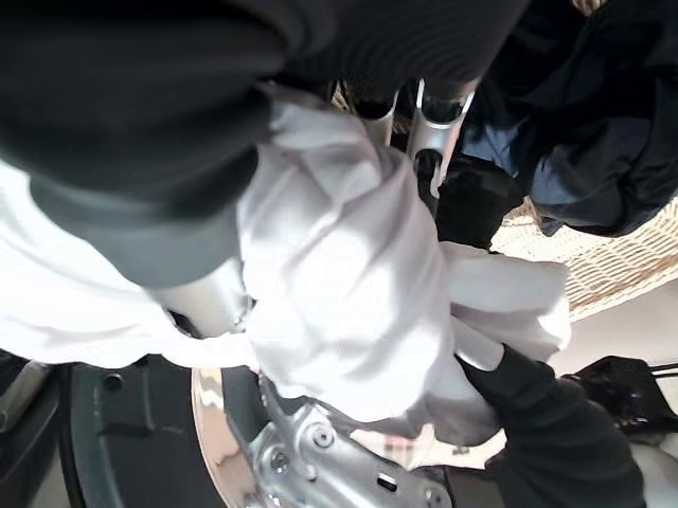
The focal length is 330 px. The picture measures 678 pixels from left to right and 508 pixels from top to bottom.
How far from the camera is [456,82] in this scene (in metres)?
0.08

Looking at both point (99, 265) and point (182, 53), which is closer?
point (182, 53)

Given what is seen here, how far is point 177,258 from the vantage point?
7.9cm

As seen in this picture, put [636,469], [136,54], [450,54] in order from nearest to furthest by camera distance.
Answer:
[136,54] < [450,54] < [636,469]

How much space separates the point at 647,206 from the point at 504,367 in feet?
0.87

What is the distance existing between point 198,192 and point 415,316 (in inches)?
2.99

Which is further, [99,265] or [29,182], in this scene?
[99,265]

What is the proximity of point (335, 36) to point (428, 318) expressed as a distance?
0.280ft

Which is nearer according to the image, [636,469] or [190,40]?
[190,40]

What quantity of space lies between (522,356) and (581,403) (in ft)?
0.11

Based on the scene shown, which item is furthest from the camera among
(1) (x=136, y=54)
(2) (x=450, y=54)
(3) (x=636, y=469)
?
(3) (x=636, y=469)

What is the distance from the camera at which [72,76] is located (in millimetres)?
43

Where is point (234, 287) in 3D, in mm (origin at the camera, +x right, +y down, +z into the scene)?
(-25, 5, 96)

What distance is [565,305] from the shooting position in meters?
0.14

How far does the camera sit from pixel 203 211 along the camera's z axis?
0.07 m

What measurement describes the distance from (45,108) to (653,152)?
1.147 feet

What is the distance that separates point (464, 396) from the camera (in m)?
0.13

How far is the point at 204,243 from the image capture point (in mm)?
76

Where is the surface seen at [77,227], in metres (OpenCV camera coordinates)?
(-0.048, -0.008, 0.066)

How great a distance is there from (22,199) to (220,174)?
50mm

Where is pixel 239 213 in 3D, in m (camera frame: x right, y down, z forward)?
(-0.022, -0.015, 0.088)

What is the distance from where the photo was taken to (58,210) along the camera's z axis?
61 millimetres

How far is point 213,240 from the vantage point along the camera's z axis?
77mm
